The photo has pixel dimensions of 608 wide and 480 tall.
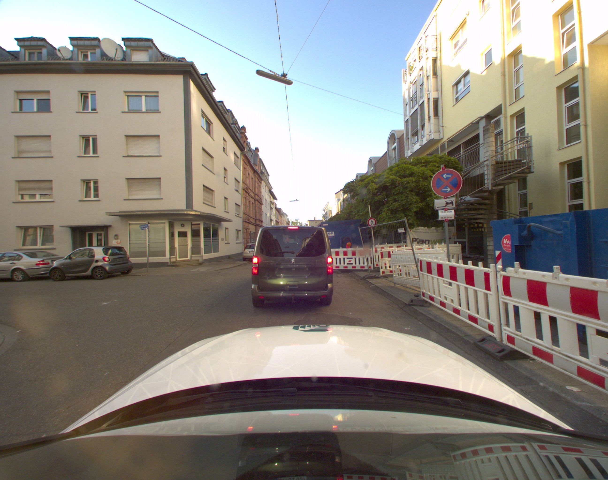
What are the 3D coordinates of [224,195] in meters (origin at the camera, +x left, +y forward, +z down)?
(7.68, 20.95, -3.93)

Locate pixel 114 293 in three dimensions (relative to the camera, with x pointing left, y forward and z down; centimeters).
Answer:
(621, 730, 175)

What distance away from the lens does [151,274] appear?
11.9m

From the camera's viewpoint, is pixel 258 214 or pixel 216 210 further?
pixel 258 214

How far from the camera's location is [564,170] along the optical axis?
986cm

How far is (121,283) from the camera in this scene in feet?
30.1

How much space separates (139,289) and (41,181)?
44.9 ft

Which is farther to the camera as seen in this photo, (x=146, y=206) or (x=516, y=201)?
(x=146, y=206)

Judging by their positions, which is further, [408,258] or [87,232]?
[87,232]

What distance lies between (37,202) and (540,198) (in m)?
26.8

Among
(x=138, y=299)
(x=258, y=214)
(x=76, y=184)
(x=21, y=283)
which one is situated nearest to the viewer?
(x=138, y=299)

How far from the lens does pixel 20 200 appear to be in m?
14.2

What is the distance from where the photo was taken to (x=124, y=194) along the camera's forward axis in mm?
14280

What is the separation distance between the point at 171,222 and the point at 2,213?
31.4 feet

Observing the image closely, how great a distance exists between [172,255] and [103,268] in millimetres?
4638

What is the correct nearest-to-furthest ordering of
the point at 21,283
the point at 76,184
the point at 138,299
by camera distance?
the point at 138,299, the point at 21,283, the point at 76,184

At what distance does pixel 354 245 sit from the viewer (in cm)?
1253

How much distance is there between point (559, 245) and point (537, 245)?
58cm

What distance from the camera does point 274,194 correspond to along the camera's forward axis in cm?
5351

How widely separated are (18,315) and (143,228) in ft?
24.5

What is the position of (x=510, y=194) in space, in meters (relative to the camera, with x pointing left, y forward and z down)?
(-9.46, 10.63, -2.04)

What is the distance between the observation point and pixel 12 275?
10651 mm

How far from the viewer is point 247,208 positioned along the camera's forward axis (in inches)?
1139
